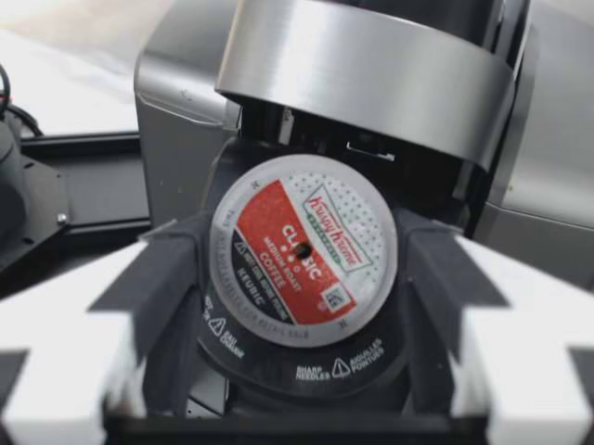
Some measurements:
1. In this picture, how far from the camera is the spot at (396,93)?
6.6 inches
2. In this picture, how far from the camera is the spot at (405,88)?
6.6 inches
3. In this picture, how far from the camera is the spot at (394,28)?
6.4 inches
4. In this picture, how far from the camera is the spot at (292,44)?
6.7 inches
